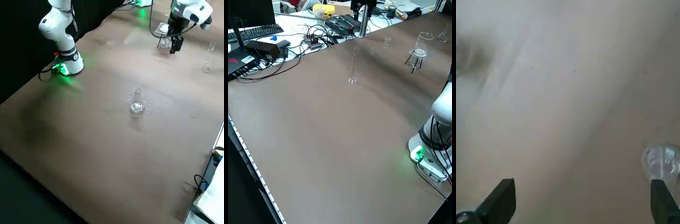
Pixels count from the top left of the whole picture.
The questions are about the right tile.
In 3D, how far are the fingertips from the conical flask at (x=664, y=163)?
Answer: 39 cm
